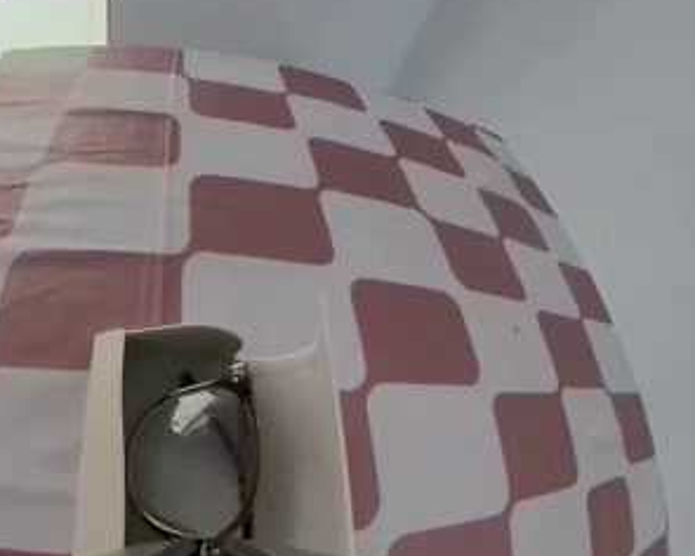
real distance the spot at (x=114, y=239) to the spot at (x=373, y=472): 17.1 cm
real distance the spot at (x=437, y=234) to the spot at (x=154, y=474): 24.9 cm
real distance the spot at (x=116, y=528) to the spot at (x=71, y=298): 10.4 cm
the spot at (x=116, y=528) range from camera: 8.2 cm
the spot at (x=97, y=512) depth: 7.7 cm
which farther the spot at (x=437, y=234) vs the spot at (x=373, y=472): the spot at (x=437, y=234)
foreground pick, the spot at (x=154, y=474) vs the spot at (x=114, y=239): the spot at (x=154, y=474)
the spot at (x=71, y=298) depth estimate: 12.7 cm
